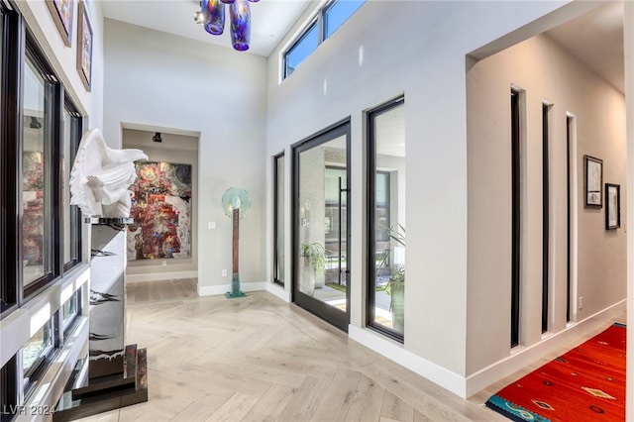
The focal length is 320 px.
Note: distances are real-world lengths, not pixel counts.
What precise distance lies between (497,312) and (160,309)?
4.05m

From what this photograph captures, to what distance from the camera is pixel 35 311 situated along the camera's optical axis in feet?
5.70

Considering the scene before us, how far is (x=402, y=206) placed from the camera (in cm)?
287

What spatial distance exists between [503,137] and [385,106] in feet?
3.52

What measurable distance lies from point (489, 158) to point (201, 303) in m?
4.19

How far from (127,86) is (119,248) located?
3555mm

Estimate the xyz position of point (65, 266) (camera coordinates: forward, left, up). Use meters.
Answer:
(3.00, 2.38, -0.53)

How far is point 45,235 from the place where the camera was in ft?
8.11

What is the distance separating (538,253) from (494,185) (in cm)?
95

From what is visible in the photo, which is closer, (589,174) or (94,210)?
(94,210)

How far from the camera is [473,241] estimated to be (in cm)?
225

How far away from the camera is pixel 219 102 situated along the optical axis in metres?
5.40

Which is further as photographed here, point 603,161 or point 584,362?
point 603,161

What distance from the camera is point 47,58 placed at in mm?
2166

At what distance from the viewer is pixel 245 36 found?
313 centimetres

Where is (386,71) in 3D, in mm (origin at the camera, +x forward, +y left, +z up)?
(2920, -645, 1286)

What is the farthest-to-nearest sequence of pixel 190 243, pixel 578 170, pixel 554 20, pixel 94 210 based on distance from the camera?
1. pixel 190 243
2. pixel 578 170
3. pixel 94 210
4. pixel 554 20

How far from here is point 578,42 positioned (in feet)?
10.4

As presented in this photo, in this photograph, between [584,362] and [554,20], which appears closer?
[554,20]

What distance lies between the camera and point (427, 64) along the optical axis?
2.52m

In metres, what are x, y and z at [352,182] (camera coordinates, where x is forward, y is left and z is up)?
(3.41, -0.38, 0.30)

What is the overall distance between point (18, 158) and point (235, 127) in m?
3.99

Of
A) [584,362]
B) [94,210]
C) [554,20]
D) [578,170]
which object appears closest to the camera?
[554,20]
